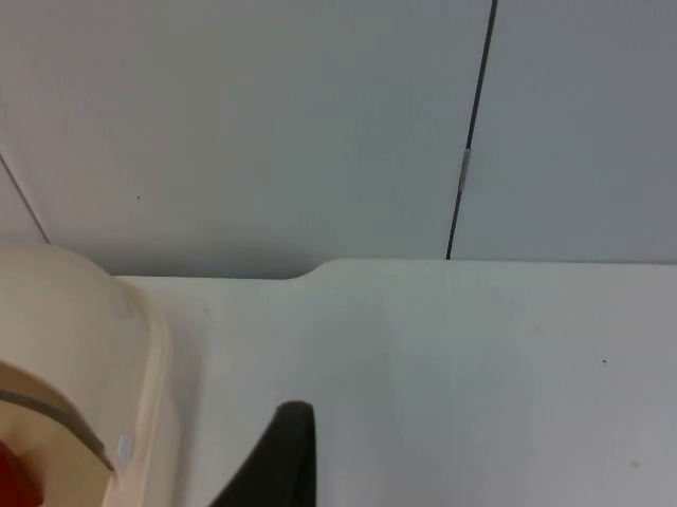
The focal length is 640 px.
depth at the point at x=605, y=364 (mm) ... 566
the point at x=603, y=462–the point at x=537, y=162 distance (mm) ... 245
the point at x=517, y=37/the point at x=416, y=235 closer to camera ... point at x=517, y=37
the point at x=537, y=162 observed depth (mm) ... 535
